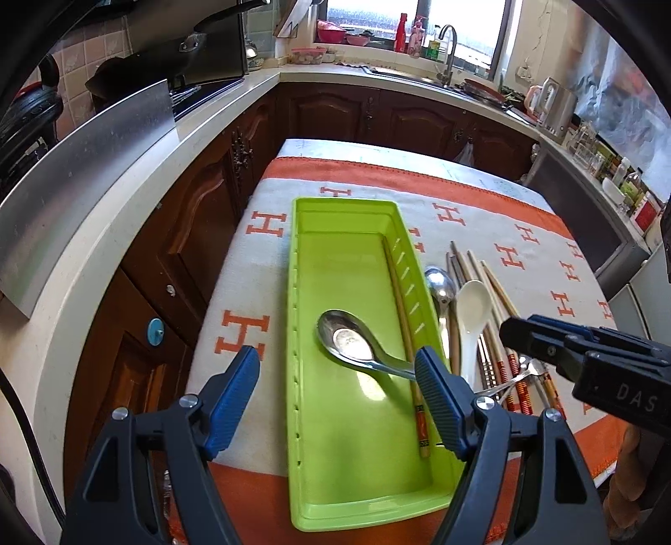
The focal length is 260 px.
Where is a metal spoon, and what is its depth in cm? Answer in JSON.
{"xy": [343, 333], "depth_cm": 22.0}
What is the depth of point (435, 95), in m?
0.679
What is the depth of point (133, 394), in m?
0.221
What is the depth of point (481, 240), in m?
0.332
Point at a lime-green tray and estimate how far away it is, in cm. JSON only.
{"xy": [357, 470], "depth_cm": 16.0}
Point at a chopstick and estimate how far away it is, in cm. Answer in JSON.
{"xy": [420, 417], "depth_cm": 18.6}
